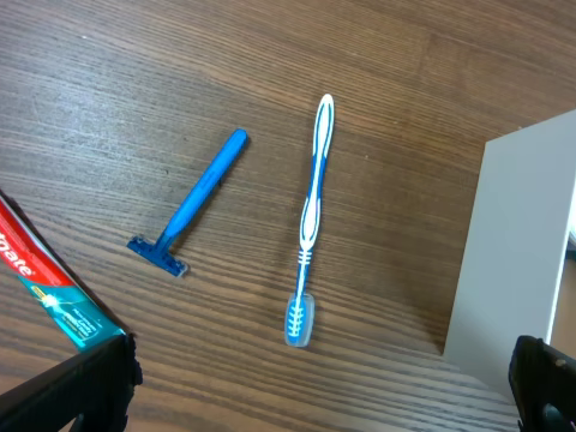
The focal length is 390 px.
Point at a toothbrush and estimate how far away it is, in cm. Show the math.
Position in the image: (299, 312)
Endpoints: (295, 346), (331, 97)
Size in the image = √((331 − 295)² + (346 − 97)²) = 252 px
Real size ≈ 18.5 cm
Distance from the camera = focal length × real size / size in the image = 390 × 18.5 / 252 = 28.6 cm
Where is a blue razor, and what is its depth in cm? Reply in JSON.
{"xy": [155, 252], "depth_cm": 26.3}
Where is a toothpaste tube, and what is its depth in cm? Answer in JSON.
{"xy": [46, 280], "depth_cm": 24.6}
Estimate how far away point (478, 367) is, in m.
0.269
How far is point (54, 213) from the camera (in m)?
0.263
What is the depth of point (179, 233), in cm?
26.4
